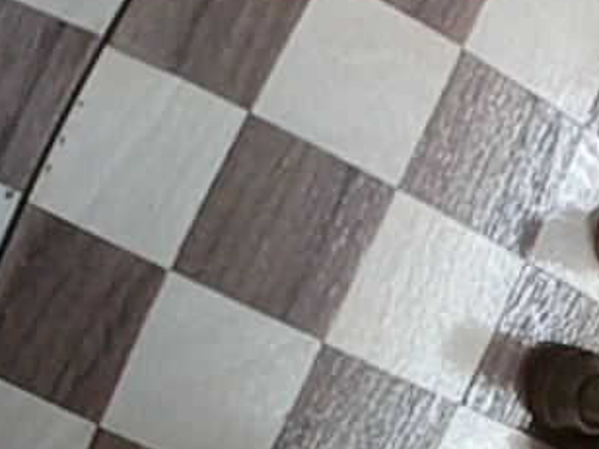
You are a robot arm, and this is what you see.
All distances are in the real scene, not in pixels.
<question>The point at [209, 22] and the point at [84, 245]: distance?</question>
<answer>They're about 1.8 in apart.</answer>
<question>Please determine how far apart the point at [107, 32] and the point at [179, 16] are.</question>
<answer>~0.5 in</answer>
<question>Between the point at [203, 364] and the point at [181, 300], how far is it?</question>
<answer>Just about 0.5 in.</answer>
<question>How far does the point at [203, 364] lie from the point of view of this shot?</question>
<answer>Looks like 4.4 in.</answer>
